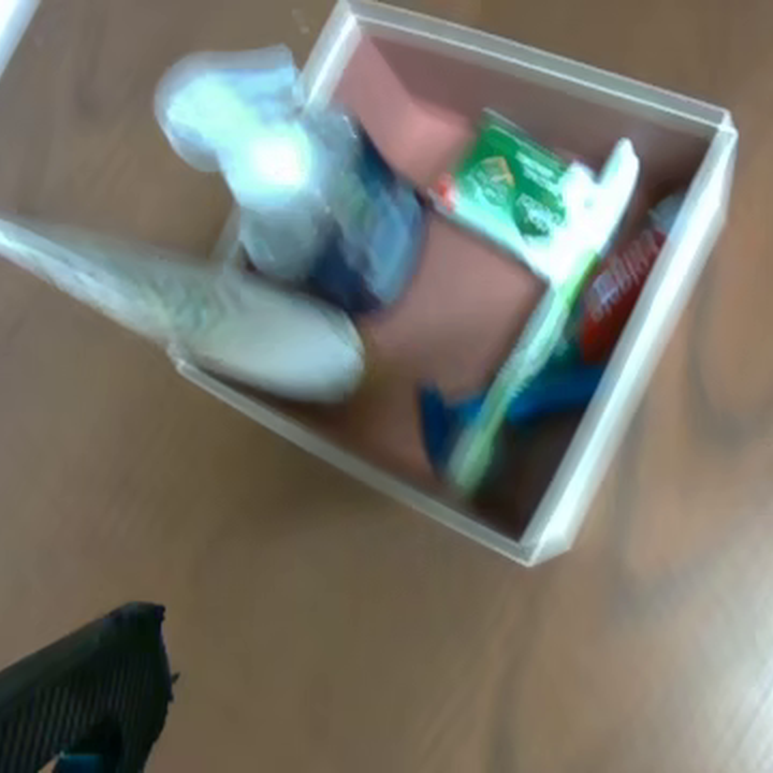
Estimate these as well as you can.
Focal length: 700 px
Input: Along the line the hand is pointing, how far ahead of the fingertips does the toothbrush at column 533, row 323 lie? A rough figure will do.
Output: 11in
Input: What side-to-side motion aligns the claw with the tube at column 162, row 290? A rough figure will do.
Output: left: 4in
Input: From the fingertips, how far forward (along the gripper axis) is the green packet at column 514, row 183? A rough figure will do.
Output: 12in
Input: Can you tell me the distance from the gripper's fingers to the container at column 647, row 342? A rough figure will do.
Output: 9in
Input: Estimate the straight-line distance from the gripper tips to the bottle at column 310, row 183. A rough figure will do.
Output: 10in
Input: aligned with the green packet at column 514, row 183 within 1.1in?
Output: yes
